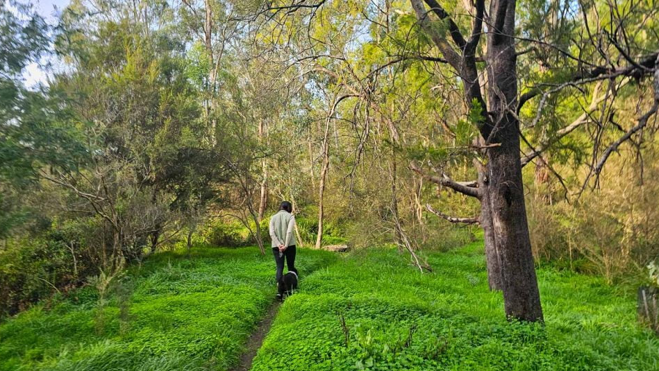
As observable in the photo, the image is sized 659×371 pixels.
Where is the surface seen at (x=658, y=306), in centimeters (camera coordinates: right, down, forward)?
(502, 186, 592)

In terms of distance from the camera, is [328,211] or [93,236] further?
[328,211]

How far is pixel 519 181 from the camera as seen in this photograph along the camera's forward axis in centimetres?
573

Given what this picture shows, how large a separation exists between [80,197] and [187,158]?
388 centimetres

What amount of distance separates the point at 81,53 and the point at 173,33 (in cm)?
2018

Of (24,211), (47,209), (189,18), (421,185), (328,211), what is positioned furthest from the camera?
(189,18)

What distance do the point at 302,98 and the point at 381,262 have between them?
20.5 feet

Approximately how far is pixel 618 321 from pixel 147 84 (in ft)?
45.5

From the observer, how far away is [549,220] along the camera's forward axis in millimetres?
12192

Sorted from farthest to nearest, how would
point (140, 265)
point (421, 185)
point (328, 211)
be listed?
point (328, 211)
point (421, 185)
point (140, 265)

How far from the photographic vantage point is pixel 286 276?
28.8 feet

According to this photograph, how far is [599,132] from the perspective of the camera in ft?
11.8

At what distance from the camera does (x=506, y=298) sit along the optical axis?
5.89 meters

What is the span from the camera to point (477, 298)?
817 centimetres

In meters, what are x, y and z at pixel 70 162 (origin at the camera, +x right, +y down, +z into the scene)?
(-4.32, -0.38, 6.32)

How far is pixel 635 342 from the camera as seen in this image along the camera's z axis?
5.19 meters

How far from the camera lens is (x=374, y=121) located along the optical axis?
9.54 meters

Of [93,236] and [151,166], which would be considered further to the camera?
[151,166]

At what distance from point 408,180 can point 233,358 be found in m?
9.94

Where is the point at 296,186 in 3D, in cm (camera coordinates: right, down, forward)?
(-161, 4, 1879)

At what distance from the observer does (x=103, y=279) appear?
20.1ft

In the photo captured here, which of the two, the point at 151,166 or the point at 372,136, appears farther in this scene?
the point at 151,166

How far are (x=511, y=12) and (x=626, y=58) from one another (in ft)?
9.39
